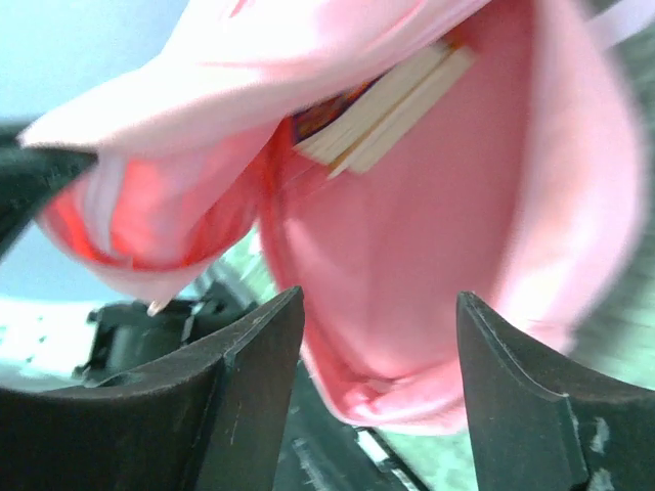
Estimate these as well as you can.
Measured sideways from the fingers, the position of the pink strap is 0.15 metres right.
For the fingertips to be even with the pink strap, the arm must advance 0.22 metres.
